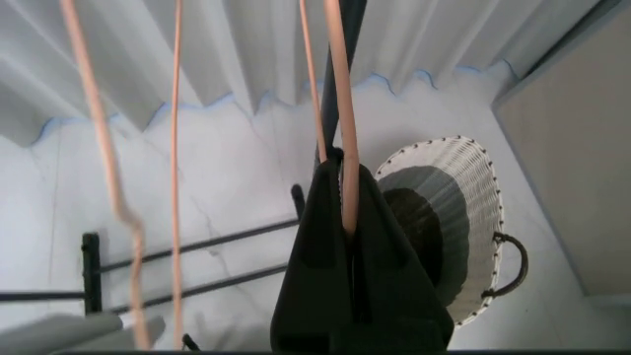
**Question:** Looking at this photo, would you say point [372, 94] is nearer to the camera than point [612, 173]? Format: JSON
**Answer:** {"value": false}

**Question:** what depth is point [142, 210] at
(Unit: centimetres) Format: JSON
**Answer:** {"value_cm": 113.3}

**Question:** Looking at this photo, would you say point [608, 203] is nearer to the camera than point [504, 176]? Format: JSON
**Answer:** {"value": true}

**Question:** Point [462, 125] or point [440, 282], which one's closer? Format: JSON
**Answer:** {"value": "point [440, 282]"}

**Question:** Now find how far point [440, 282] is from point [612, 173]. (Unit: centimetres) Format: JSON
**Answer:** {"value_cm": 64.2}

